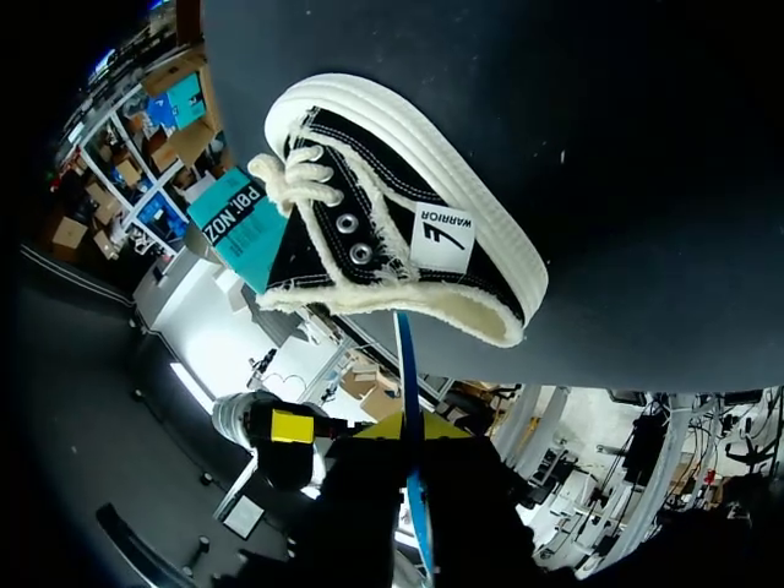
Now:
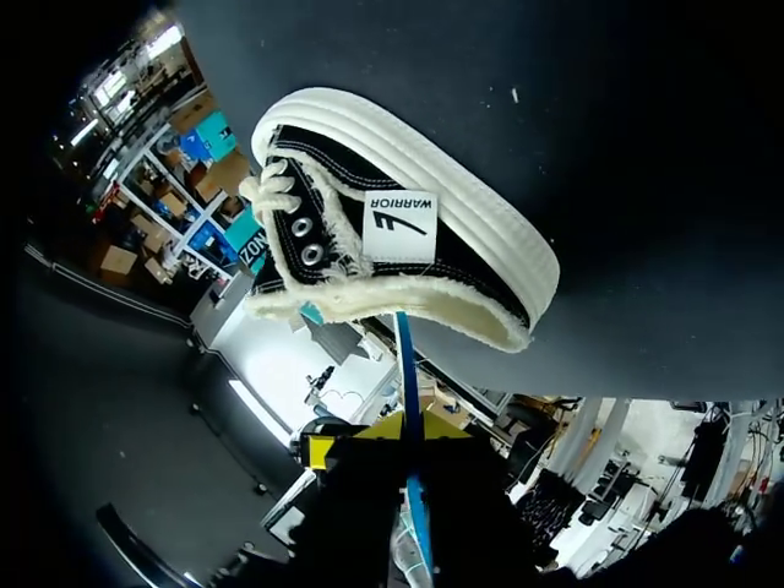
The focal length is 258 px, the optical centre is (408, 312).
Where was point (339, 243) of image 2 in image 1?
[389, 246]
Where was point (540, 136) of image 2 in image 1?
[568, 190]
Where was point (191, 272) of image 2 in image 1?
[137, 247]
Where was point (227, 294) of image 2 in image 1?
[170, 271]
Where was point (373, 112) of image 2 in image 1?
[421, 122]
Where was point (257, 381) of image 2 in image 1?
[198, 364]
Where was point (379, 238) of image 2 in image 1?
[426, 247]
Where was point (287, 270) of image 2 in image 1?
[336, 267]
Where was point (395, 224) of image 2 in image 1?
[440, 237]
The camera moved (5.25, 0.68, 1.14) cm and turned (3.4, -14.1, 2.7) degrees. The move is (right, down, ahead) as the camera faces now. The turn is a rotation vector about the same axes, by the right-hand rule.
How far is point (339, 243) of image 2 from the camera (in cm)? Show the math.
In image 1: (389, 246)
Lens distortion: small
Corrected for the turn = (389, 246) rotated by (-3.4, 14.1, -2.7) degrees = (450, 261)
Parallax in x = 450 - 339 = 111 px
Pixels from centre = 450 - 408 = 42 px
Depth = (focal length * move right - pixels from centre * move ahead) / parallax = (258 * 5.25 - 42 * 1.14) / 111 = (1354.5 - 47.88) / 111 = 1306.62 / 111 = 11.8 cm
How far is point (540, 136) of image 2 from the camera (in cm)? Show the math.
In image 1: (568, 190)
Lens distortion: too large to triangulate
Estimated depth ~ 7.6 cm
